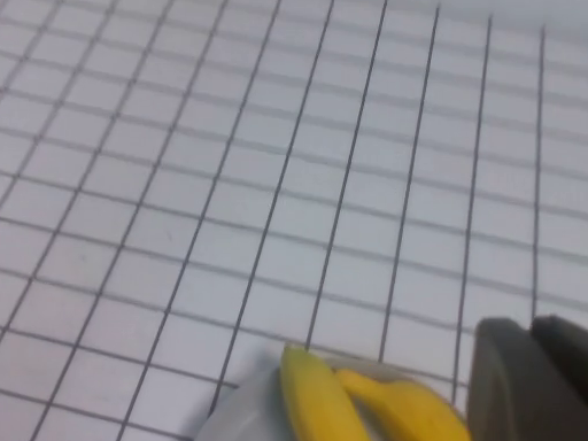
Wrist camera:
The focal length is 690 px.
Q1. Depth ordering question: point <430, 239> in front of the bananas at <332, 435> relative to the camera? (Y/N)
A1. N

Q2. Depth ordering question: point <57, 378> in front of point <505, 77> relative to the camera? (Y/N)
A2. Y

Q3. Depth ordering question: point <533, 117> in front of point <541, 294> relative to the camera? (Y/N)
A3. N

Q4. Depth ordering question: point <566, 10> in front of point <110, 351> relative to the camera? (Y/N)
A4. N

Q5. Distance of the bananas at <332, 435> relative to point <566, 10>? In centimeters, please.
A5. I'd say 45.0 cm.

